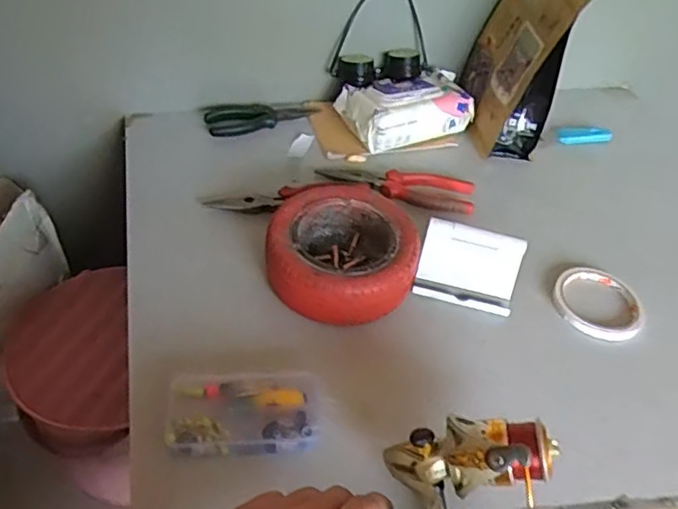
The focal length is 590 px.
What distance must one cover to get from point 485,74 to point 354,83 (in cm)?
17.1

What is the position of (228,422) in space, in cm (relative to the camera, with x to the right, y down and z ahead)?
(-9.0, 13.5, 47.7)

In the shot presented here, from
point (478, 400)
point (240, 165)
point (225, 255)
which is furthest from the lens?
point (240, 165)

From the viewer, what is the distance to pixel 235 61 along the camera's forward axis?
0.82 m

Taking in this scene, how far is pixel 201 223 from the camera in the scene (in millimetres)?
623

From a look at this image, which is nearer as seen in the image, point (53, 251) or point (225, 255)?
point (225, 255)

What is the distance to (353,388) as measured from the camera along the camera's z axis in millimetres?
539

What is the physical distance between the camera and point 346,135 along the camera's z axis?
0.75m

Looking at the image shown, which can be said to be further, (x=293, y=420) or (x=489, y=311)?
(x=489, y=311)

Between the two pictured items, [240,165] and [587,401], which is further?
[240,165]

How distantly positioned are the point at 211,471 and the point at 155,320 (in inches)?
5.69

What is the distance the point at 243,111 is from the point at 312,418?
1.362ft

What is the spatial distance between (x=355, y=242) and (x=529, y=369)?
8.30 inches

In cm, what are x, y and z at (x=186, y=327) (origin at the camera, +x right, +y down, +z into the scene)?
(-14.2, 6.8, 54.9)

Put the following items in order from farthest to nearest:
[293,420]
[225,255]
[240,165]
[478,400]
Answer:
1. [240,165]
2. [225,255]
3. [478,400]
4. [293,420]

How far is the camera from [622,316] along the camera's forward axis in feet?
1.99

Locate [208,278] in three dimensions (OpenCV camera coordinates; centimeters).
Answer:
(-13.0, 2.4, 58.8)

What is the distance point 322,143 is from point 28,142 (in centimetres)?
38.5

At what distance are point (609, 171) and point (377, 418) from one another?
0.48 meters

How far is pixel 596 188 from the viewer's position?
0.76 metres

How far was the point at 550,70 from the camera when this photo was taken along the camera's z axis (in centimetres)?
67.2

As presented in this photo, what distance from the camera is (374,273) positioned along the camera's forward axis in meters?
0.54

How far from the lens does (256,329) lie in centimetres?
56.7
